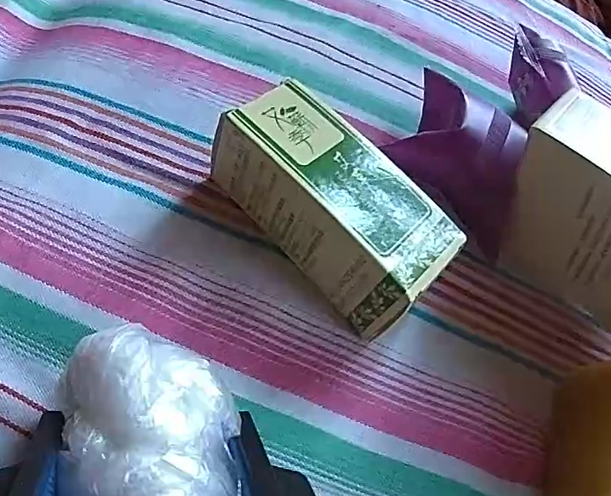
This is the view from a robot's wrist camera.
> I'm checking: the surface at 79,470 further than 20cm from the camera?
No
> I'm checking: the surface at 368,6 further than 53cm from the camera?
No
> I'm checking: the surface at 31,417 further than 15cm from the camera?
No
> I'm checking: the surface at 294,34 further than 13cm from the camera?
Yes
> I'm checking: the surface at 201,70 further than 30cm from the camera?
No
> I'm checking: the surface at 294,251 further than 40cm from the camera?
No
